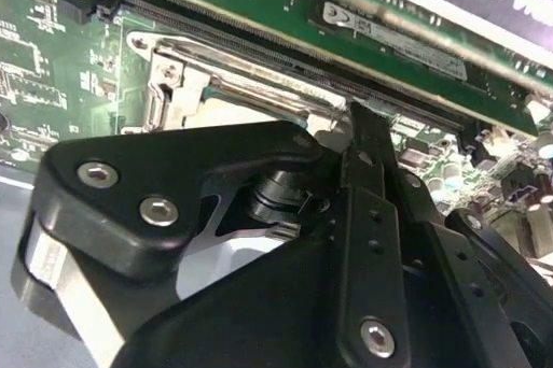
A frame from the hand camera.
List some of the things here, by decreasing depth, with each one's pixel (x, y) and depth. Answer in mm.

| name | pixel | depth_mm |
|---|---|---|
| silver cylindrical capacitor | [436, 186] | 200 |
| silver cylindrical capacitor | [533, 202] | 193 |
| silver cylindrical capacitor | [453, 178] | 190 |

